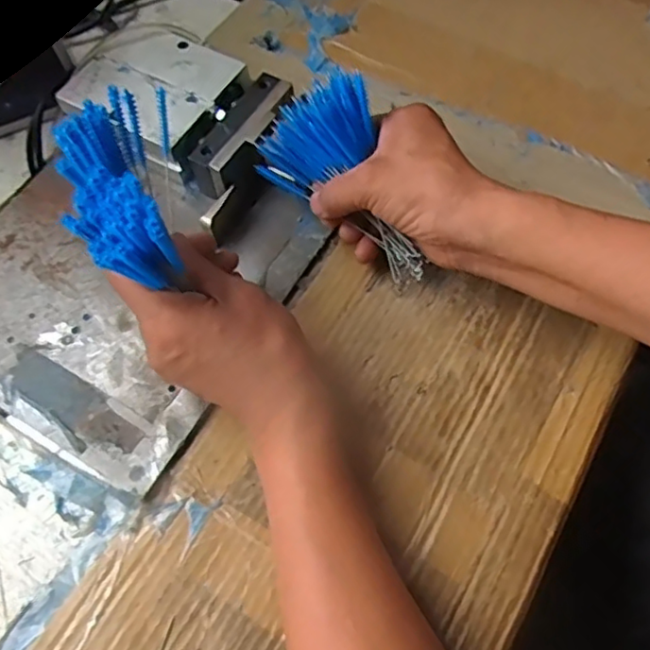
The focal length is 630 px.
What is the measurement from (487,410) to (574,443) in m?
0.054

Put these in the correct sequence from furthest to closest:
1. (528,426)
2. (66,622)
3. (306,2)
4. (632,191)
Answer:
(306,2)
(632,191)
(528,426)
(66,622)

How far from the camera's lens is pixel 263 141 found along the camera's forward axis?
16.69 inches

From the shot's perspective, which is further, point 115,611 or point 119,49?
point 119,49

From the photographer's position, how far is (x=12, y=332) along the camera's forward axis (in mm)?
423

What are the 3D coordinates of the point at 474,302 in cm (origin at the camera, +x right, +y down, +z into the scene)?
(10.1, -1.5, 42.4)

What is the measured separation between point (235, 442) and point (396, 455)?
0.099 m

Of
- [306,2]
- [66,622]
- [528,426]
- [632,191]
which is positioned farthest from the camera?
[306,2]

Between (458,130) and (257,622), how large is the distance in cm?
37.8

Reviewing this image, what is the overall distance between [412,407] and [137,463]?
0.560ft

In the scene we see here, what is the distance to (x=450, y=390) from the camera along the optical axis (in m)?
0.395

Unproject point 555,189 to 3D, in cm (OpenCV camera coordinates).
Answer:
(17.1, -10.0, 46.5)

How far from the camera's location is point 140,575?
0.354 m

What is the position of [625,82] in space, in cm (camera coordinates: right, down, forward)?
(24.5, -19.7, 51.1)

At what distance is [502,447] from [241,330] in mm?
174

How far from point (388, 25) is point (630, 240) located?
1.111 feet

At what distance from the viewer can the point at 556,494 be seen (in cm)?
36.5

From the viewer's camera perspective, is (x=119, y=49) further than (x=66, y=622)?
Yes

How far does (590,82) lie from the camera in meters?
0.513

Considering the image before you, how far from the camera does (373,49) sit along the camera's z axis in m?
0.538

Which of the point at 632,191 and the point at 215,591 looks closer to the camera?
the point at 215,591

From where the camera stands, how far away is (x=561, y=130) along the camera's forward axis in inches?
19.18

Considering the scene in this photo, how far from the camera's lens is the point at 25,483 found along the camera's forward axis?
0.386 meters
